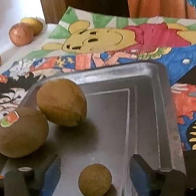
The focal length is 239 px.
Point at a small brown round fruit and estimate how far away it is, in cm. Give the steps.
Pixel: (95, 181)
Opposite edges: (82, 169), (106, 193)
Apparent span = sqrt((106 - 82)^2 + (193 - 169)^2) = 34 px
Real span: about 2.7 cm
Depth = focal length * real span / apparent span = 239 * 2.7 / 34 = 19.0 cm
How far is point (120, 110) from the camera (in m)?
0.279
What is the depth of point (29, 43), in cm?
58.5
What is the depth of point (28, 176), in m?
0.097
